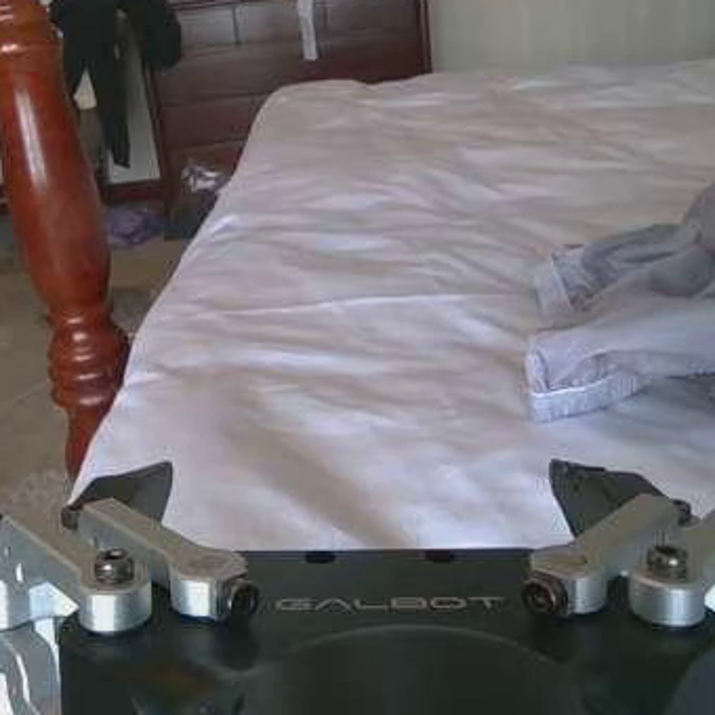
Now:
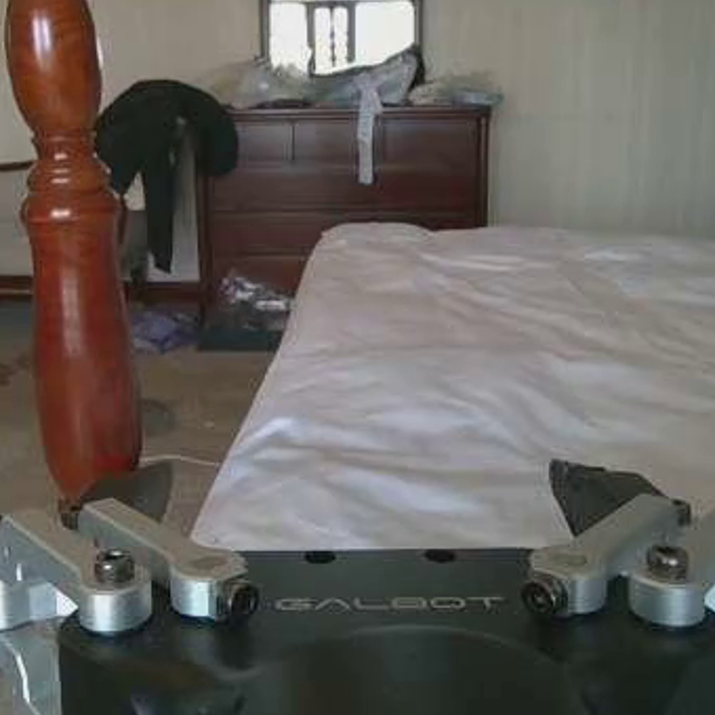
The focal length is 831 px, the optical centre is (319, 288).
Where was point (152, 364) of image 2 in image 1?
[122, 257]
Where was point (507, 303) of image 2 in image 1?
[434, 124]
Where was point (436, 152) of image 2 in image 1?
[377, 21]
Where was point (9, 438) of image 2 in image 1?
out of view
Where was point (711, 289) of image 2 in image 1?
[622, 95]
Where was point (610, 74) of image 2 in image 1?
out of view
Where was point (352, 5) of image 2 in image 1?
out of view
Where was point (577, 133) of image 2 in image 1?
out of view
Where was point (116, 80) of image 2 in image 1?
out of view
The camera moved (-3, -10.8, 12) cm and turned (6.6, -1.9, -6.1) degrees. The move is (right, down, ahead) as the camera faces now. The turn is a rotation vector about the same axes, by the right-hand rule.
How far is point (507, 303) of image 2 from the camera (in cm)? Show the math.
Same point in image 1: (434, 124)
Lens distortion: small
Corrected for the turn = (434, 124) rotated by (-6.6, 1.9, 6.1) degrees = (472, 235)
Shift in y = 235 − 303 = -68 px
Pixels from centre = 235 − 288 = -53 px
Depth = (focal length × move down − pixels from centre × move ahead) ÷ shift = (831 × (-10.8) − (-53) × 12) ÷ (-68) = (-8974.8 − (-636)) ÷ (-68) = -8338.8 ÷ (-68) = 122.6 cm
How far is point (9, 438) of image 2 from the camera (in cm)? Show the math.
Same point in image 1: out of view, so can't triangulate
Depth by eye ≈ 234.9 cm
